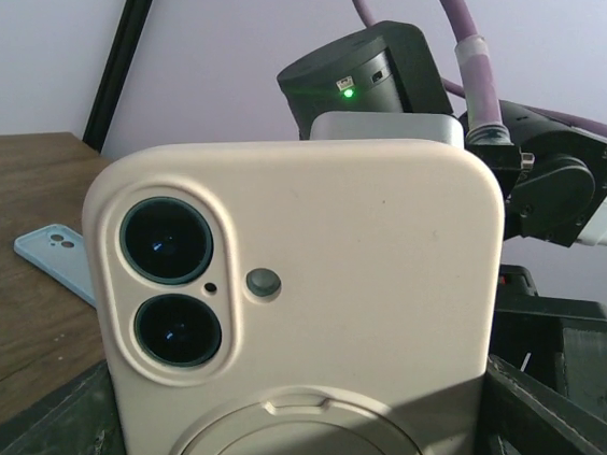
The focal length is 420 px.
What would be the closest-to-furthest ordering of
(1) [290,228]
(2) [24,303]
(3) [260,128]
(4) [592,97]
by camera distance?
(1) [290,228], (2) [24,303], (4) [592,97], (3) [260,128]

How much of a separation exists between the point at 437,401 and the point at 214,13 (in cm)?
77.2

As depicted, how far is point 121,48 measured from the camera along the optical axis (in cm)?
76.8

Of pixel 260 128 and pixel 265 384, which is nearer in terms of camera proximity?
pixel 265 384

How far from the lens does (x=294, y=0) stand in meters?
0.666

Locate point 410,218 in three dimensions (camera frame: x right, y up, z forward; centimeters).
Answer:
(1.8, 0.1, 7.2)

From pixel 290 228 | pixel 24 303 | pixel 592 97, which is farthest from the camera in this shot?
pixel 592 97

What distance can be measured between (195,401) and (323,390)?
0.026 m

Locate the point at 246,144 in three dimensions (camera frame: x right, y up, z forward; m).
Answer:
(-0.010, 0.014, 0.071)

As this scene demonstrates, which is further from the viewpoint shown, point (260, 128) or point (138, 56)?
point (138, 56)

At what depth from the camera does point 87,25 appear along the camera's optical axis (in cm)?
70.1

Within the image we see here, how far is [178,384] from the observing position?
81mm

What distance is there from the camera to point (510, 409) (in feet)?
0.253

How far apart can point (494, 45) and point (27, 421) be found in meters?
0.671

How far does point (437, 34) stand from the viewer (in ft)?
1.996

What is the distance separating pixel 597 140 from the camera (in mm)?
204

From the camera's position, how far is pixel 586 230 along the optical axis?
0.745ft

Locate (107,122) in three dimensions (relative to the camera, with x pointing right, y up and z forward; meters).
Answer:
(-0.395, 0.212, 0.837)

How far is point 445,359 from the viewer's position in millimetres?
80

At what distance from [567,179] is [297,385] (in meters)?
0.174

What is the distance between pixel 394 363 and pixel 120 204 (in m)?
0.058

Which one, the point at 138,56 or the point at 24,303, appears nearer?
the point at 24,303

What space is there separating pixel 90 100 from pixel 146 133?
0.403 ft
